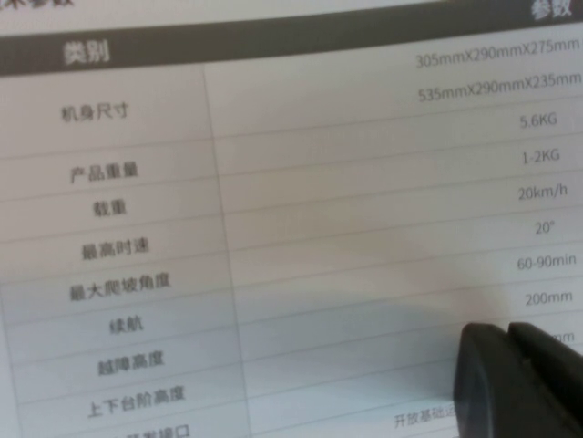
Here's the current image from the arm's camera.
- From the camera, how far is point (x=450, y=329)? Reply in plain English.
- From the lens, point (x=450, y=329) is about 4.6 in away.
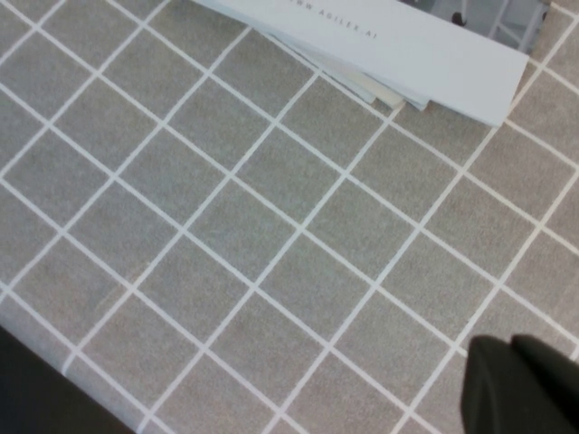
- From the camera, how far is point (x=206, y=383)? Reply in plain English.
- From the lens, point (x=206, y=383) is about 10.6 in away.
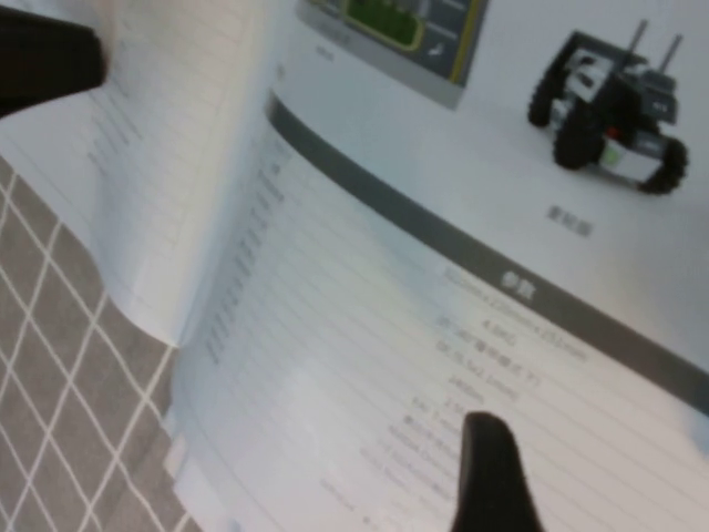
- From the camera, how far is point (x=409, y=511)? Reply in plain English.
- From the lens, point (x=409, y=511) is about 6.8 in away.
